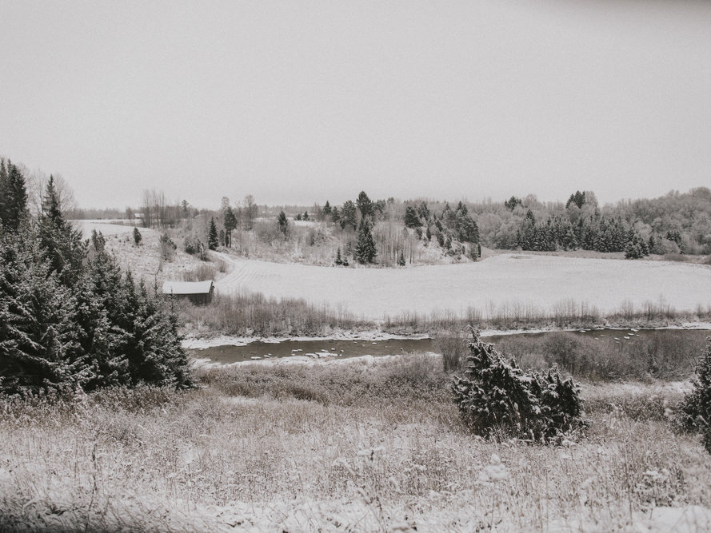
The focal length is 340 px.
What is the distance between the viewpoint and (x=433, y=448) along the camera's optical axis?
19.9 feet

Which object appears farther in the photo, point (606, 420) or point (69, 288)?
point (69, 288)

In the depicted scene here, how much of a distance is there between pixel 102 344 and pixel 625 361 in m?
27.8

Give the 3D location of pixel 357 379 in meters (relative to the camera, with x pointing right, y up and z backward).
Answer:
(0.11, -6.45, -19.57)

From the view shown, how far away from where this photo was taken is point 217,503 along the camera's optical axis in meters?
3.92

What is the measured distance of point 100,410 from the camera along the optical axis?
768 cm

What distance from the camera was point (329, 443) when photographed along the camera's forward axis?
673cm

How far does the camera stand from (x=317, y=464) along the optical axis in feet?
17.7

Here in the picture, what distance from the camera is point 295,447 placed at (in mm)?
6472

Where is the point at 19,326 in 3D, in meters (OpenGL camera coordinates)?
(-10.00, -1.79, -9.97)

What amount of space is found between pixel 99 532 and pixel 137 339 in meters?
11.4

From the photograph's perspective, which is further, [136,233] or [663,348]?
[136,233]

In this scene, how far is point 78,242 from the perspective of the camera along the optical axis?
71.6 feet

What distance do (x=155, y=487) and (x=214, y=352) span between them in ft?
82.8

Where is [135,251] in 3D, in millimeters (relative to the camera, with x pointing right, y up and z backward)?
(-35032, 2404, -53706)

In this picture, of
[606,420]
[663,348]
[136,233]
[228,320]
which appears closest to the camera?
[606,420]

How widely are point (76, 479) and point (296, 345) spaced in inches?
1008

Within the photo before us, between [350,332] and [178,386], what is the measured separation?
19409mm

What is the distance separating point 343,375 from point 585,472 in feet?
52.8

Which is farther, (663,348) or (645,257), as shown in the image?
(645,257)

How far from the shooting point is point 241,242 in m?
74.2

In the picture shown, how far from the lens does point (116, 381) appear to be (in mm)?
11508

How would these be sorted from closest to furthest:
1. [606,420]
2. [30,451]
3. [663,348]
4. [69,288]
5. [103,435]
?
[30,451] → [103,435] → [606,420] → [69,288] → [663,348]
